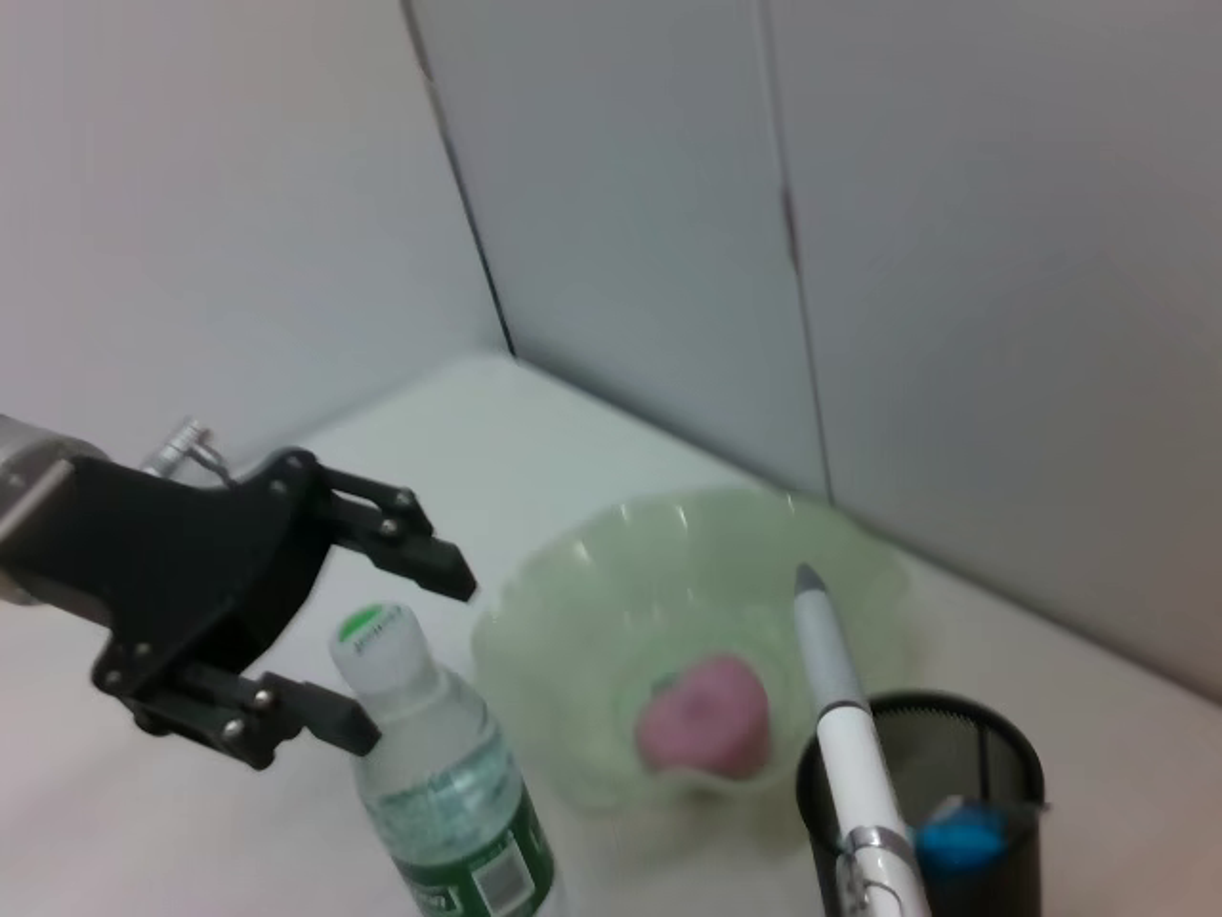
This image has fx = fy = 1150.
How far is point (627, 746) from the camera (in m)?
0.577
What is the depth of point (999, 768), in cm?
42.5
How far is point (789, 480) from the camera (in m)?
0.733
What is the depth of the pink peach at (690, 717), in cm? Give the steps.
Real span ≈ 6.1 cm
Edges: (638, 717), (770, 717)
Apparent span = 770 - 638 = 132 px
Depth = focal length × real span / apparent span = 1150 × 6.1 / 132 = 53.1 cm
